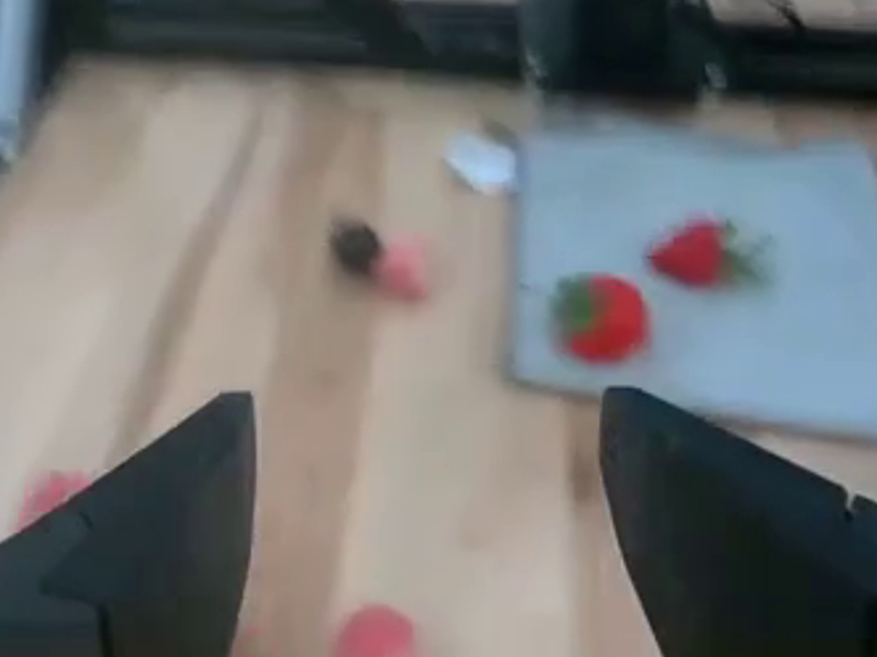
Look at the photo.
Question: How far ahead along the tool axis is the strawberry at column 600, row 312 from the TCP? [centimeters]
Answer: around 24.2 cm

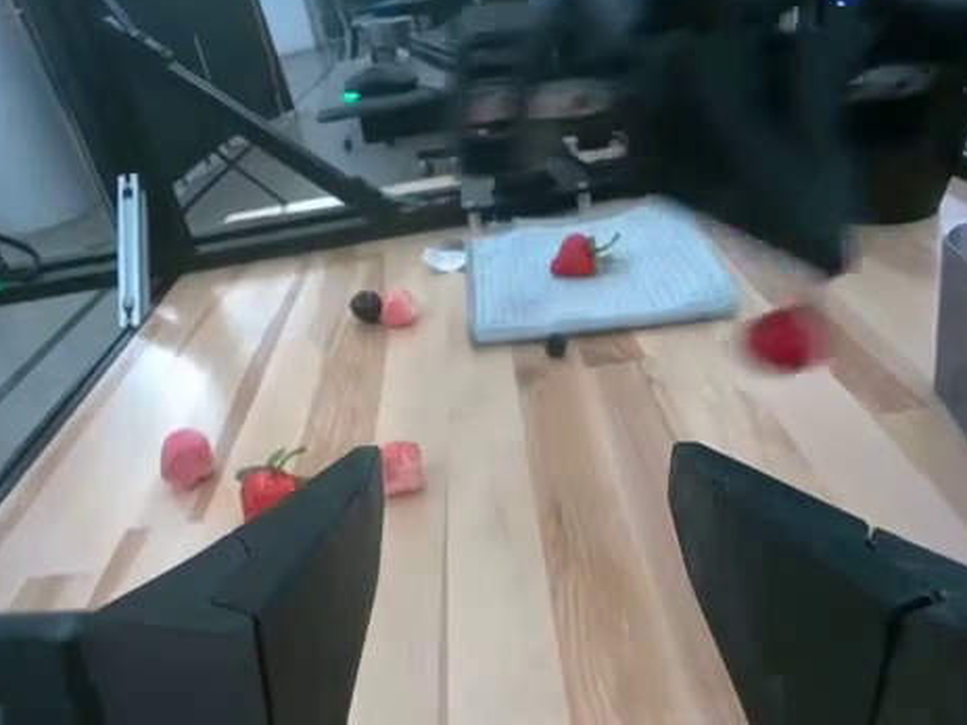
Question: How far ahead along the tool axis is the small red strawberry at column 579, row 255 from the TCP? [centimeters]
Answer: around 40.5 cm

